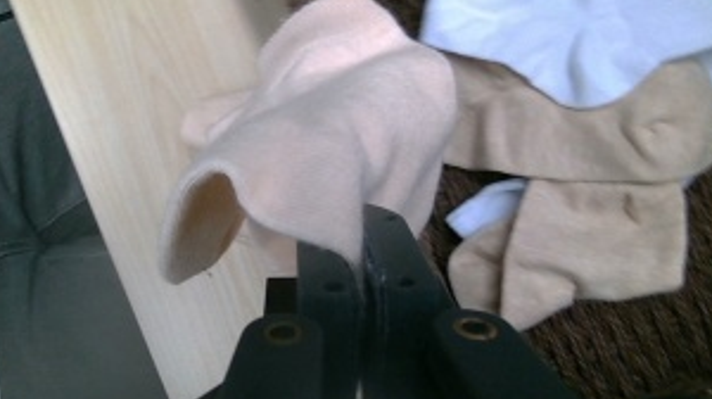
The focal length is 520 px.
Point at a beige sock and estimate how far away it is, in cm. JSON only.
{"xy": [592, 243], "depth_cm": 26.1}
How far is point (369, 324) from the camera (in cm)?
8.6
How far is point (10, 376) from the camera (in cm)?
41.7
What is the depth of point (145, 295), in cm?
32.7
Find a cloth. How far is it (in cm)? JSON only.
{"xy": [582, 15], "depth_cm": 27.0}
